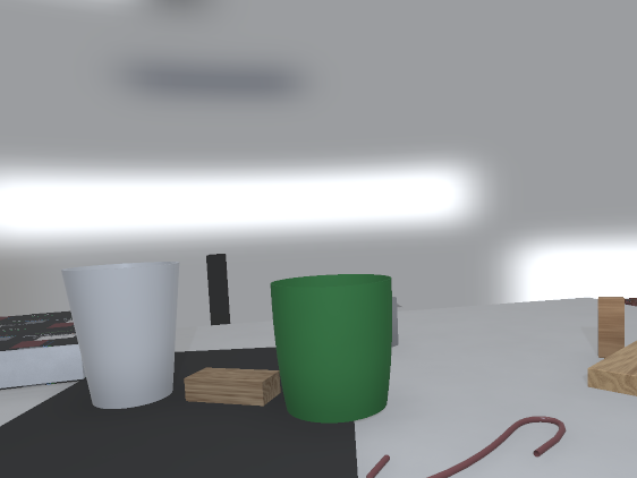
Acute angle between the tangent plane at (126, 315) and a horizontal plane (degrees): 83
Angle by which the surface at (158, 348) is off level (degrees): 83
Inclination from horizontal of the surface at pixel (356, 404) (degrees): 82
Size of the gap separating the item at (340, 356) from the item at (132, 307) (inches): 3
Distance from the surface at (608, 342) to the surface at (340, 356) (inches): 11
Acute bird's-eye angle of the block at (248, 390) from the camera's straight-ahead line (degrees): 70
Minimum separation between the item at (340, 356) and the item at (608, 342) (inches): 8
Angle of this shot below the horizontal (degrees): 1
